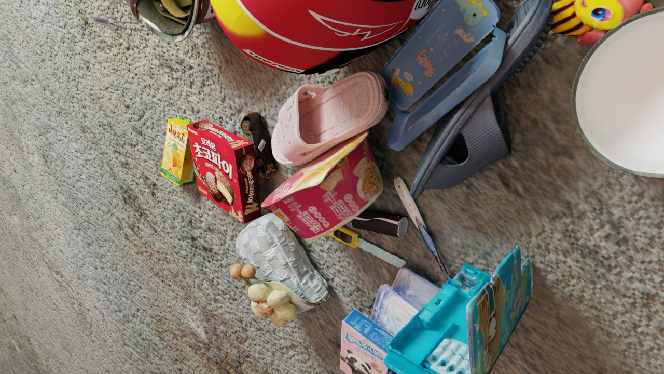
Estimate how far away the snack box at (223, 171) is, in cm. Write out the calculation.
Opposite edges: (217, 125), (234, 217)
Real span ≈ 16.0 cm
Span in the image = √((234 − 217)² + (217 − 125)²) = 94 px
Focal length ≈ 480 px
Depth = focal length × real span ÷ span in the image = 480 × 16.0 ÷ 94 = 81.7 cm
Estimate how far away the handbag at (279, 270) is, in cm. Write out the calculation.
Opposite edges: (248, 223), (303, 312)
Real span ≈ 17.1 cm
Span in the image = √((303 − 248)² + (312 − 223)²) = 105 px
Depth = focal length × real span ÷ span in the image = 480 × 17.1 ÷ 105 = 78.2 cm
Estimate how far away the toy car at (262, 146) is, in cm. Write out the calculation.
Opposite edges: (248, 112), (271, 177)
Real span ≈ 11.4 cm
Span in the image = √((271 − 248)² + (177 − 112)²) = 69 px
Depth = focal length × real span ÷ span in the image = 480 × 11.4 ÷ 69 = 79.3 cm
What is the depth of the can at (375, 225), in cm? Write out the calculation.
Opposite edges: (353, 218), (407, 230)
Real span ≈ 8.0 cm
Span in the image = √((407 − 353)² + (230 − 218)²) = 55 px
Depth = focal length × real span ÷ span in the image = 480 × 8.0 ÷ 55 = 69.8 cm
